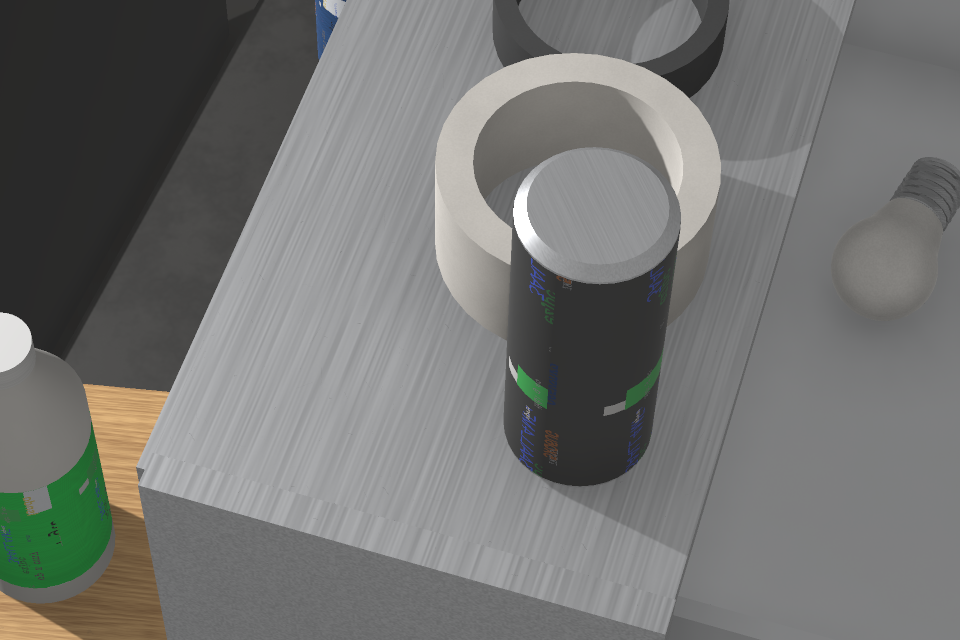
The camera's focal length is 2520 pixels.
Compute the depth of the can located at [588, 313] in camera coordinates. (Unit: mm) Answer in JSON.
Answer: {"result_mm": 794}
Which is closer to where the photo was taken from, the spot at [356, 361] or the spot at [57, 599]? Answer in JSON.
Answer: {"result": "spot at [356, 361]"}
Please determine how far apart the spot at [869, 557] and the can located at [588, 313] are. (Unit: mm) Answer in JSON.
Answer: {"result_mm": 228}
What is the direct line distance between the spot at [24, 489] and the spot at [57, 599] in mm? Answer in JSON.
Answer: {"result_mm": 101}
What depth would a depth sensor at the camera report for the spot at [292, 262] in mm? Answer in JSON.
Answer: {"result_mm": 941}
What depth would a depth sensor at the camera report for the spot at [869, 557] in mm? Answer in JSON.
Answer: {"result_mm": 967}
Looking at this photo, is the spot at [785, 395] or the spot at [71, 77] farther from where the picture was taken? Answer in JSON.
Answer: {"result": "spot at [71, 77]"}
